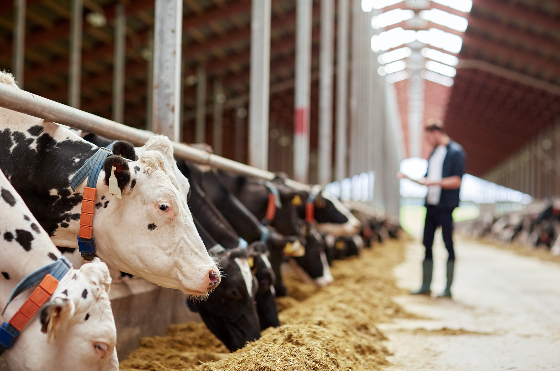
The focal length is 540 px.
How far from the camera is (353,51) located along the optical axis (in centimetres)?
1633

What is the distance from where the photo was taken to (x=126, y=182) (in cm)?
197

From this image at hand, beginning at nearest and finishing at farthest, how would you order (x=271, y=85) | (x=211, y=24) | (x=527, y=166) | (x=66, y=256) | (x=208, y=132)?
(x=66, y=256)
(x=211, y=24)
(x=271, y=85)
(x=208, y=132)
(x=527, y=166)

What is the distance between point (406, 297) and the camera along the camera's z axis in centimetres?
579

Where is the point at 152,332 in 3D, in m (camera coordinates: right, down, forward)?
(-0.76, 0.87, 3.19)

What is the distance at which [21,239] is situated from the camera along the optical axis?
1.66m

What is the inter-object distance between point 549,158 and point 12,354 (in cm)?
3516

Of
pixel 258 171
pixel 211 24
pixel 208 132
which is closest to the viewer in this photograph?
pixel 258 171

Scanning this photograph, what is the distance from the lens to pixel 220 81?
67.3 feet

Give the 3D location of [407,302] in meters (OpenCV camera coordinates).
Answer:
(1.30, 1.19, 5.48)

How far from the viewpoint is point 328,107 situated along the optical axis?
11.3m

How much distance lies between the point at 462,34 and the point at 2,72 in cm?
2211

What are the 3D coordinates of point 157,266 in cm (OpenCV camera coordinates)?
(-48, 31, 208)

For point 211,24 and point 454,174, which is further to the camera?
point 211,24

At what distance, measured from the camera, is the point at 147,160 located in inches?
81.5

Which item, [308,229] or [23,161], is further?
[308,229]

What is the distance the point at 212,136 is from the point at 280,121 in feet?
12.2

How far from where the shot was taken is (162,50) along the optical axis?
12.4ft

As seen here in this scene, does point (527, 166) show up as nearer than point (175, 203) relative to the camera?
No

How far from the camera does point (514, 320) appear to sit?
14.8 feet

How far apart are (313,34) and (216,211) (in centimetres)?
1719

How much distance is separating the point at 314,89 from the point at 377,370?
78.6ft

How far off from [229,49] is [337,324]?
16285 mm
